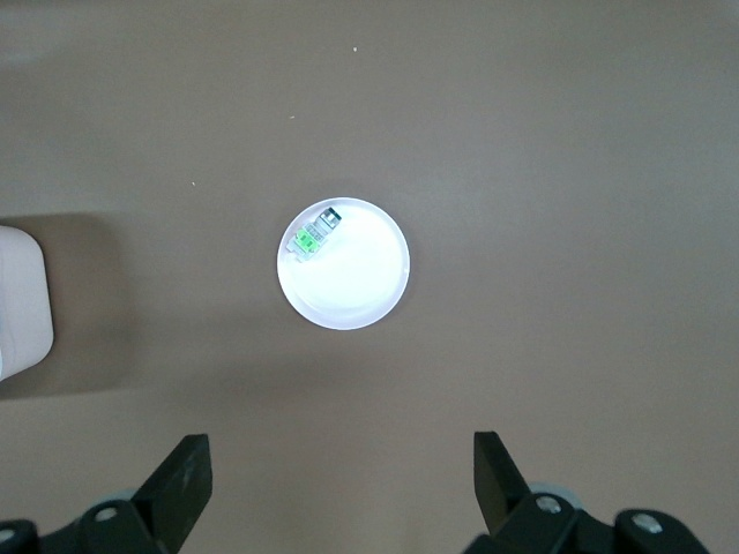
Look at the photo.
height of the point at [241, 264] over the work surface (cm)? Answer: 0.0 cm.
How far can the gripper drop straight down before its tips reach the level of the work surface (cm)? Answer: 48.1 cm.
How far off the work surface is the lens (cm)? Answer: 64.1 cm.
